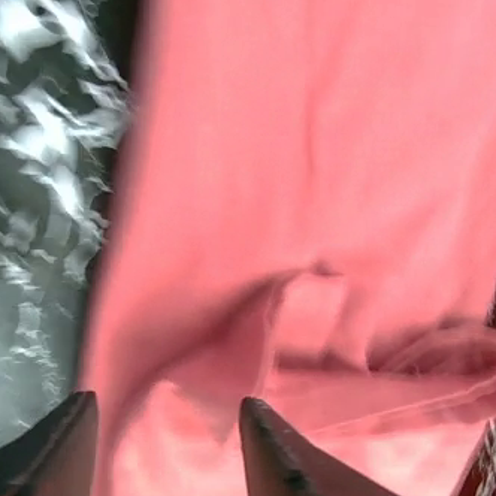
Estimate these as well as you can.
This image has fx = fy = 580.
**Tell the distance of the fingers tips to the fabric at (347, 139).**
about 14.2 centimetres

